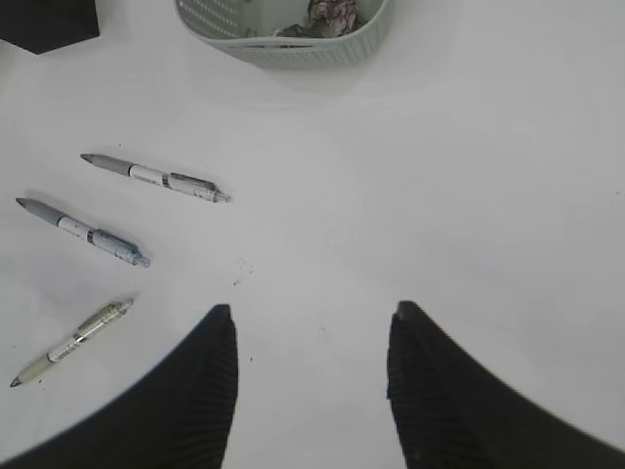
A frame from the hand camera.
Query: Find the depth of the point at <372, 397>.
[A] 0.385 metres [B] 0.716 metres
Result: A
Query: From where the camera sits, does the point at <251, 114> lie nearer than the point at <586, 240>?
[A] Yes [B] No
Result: B
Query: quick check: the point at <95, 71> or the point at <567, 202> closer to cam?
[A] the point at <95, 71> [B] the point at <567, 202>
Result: B
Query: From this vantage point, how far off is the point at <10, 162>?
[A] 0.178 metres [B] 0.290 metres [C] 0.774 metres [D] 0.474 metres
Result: D
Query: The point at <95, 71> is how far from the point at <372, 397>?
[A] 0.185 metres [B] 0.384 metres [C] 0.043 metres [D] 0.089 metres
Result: B
